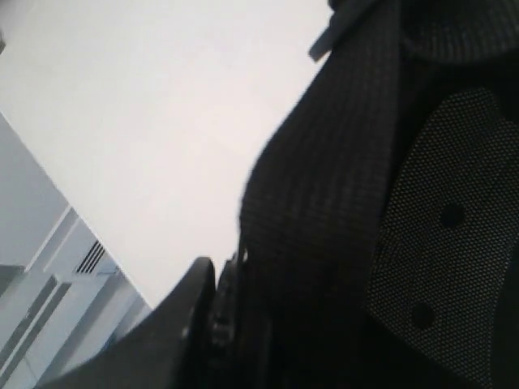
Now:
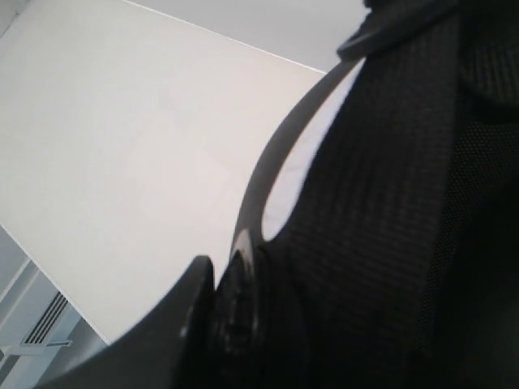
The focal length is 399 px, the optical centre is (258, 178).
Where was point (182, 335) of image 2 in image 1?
on the gripper
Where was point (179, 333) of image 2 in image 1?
on the gripper
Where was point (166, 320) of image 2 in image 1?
on the gripper
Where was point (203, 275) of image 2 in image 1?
on the gripper
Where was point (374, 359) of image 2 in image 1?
on the gripper
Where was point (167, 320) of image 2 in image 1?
on the gripper
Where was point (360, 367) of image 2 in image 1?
on the gripper
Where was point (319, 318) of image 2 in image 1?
on the gripper
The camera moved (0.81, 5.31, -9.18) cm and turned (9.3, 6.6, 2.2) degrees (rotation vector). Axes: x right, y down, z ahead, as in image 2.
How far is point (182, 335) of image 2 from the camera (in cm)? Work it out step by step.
Same point in image 1: it moves with the camera, so can't triangulate
Estimated depth ~ 7.6 cm
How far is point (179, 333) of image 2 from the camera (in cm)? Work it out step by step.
Same point in image 1: it moves with the camera, so can't triangulate
Estimated depth ~ 7.6 cm
